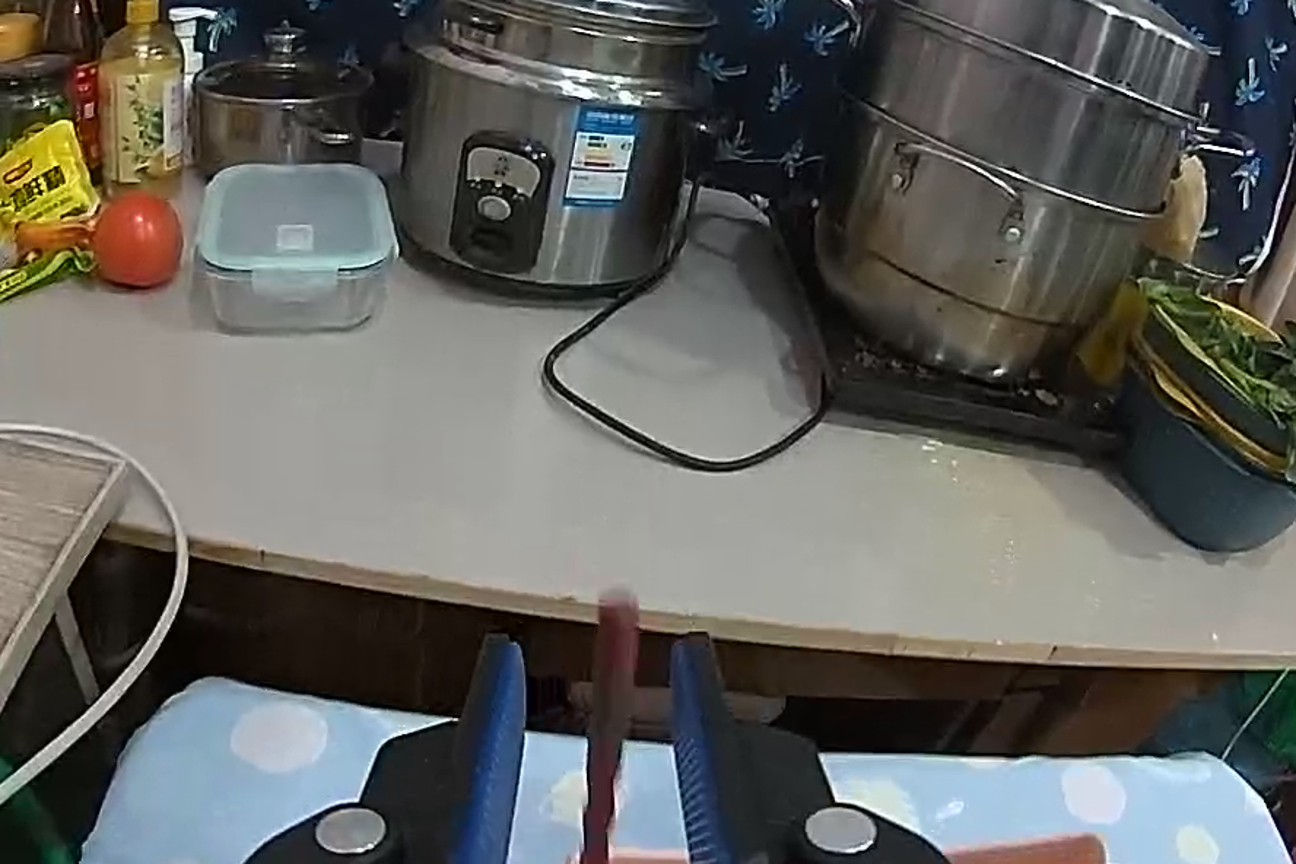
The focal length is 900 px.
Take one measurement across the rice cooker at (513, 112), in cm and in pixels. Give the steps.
Actual size ≈ 23.4 cm
Endpoints: (407, 103), (705, 130)
Size in the image = √((705 − 407)² + (130 − 103)²) = 299 px
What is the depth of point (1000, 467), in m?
0.65
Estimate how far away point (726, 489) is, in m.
0.57
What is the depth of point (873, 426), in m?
0.67
